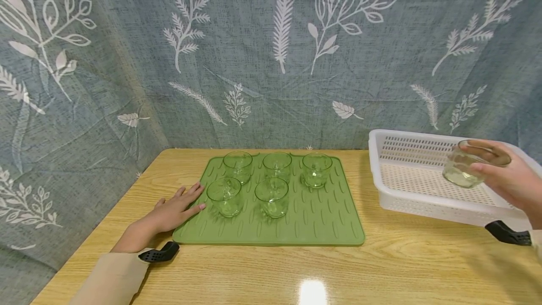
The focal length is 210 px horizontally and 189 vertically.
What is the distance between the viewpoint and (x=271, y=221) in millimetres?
467

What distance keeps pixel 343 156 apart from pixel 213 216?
16.53 inches

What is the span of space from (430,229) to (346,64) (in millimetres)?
459

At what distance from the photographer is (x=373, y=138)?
56.2cm

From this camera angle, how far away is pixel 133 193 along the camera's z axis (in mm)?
548

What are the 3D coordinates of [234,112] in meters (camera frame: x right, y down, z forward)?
(-0.132, -0.126, 0.608)

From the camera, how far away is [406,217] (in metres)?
0.480

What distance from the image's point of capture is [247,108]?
23.57 inches

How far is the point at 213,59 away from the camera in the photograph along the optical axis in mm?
512

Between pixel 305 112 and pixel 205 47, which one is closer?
pixel 205 47

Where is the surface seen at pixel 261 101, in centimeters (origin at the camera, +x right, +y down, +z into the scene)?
(-5.2, -15.6, 58.4)

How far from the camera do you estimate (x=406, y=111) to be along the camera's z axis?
1.950ft

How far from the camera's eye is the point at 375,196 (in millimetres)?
539

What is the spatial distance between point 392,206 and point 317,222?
0.562ft

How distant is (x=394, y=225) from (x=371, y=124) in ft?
1.035

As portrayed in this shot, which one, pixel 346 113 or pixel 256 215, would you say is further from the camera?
pixel 346 113

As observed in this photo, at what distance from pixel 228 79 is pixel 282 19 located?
199 millimetres

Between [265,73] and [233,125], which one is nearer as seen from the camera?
[265,73]

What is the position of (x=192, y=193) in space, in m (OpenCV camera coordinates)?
(-0.220, 0.117, 0.523)

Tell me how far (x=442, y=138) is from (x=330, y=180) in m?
0.352

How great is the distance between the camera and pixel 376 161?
488 millimetres
